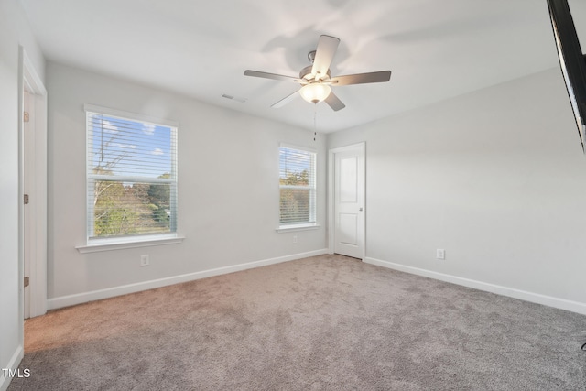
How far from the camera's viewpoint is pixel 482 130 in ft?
9.73

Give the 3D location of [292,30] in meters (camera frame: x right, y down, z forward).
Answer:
(0.00, -1.28, 1.95)

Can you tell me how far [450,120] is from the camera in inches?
127

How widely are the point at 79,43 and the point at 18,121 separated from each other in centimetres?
92

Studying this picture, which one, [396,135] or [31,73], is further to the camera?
[396,135]

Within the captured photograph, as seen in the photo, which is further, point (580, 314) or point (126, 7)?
point (580, 314)

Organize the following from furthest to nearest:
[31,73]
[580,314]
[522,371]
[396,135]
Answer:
[396,135], [580,314], [31,73], [522,371]

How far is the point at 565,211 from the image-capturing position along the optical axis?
247cm

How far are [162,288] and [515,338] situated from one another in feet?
11.2

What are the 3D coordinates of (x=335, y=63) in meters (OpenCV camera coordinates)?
(0.41, -1.26, 2.38)

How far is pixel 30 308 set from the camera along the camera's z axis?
7.41ft

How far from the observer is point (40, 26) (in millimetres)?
1950

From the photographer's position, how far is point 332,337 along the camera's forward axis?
196 centimetres

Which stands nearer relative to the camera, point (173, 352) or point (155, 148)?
point (173, 352)

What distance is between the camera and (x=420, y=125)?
353 cm

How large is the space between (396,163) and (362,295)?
2.07m

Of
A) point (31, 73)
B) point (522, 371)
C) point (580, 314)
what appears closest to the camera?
point (522, 371)

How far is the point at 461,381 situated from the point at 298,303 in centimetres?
143

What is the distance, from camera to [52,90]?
2.44m

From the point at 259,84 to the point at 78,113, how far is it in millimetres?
1881

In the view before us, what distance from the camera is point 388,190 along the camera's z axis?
392cm

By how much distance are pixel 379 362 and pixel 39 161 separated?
3293mm

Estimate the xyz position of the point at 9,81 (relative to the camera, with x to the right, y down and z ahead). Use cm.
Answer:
(-178, -71, 157)
